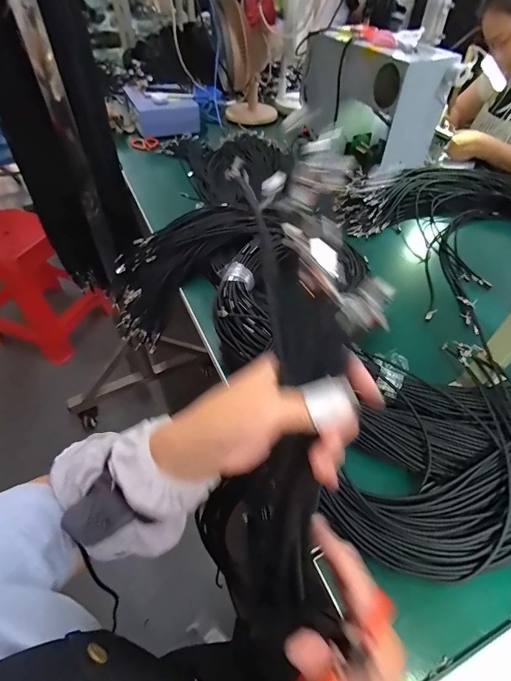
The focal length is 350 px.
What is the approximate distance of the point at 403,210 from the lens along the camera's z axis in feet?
2.72

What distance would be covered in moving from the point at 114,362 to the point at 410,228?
35.90 inches

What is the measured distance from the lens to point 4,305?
1.45 meters

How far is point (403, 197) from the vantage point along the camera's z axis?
0.83 m

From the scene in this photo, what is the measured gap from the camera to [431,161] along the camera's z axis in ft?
3.14

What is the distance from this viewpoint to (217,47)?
41.46 inches

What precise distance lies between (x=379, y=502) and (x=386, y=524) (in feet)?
0.07

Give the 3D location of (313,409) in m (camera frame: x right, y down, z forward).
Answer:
(0.036, 0.043, 0.215)

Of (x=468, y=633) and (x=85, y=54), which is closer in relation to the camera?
(x=468, y=633)

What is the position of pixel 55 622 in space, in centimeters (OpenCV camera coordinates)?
(-12.4, 17.4, 21.4)

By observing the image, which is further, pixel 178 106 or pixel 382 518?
pixel 178 106

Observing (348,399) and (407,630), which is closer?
(348,399)

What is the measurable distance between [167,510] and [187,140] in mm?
1139

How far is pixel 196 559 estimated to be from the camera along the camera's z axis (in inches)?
37.77

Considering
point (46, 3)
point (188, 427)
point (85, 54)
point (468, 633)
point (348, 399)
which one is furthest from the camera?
point (85, 54)

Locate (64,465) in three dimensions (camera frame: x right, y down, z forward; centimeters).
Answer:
(-16.4, 10.8, 29.9)

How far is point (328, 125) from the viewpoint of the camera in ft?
3.32

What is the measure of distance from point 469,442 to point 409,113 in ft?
2.47

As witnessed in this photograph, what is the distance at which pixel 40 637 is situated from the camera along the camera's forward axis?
197 mm

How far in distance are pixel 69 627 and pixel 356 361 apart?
0.828ft

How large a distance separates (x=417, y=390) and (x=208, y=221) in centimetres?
47.0

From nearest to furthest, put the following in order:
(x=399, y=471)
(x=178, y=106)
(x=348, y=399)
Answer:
(x=348, y=399) < (x=399, y=471) < (x=178, y=106)

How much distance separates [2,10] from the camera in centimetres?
53.0
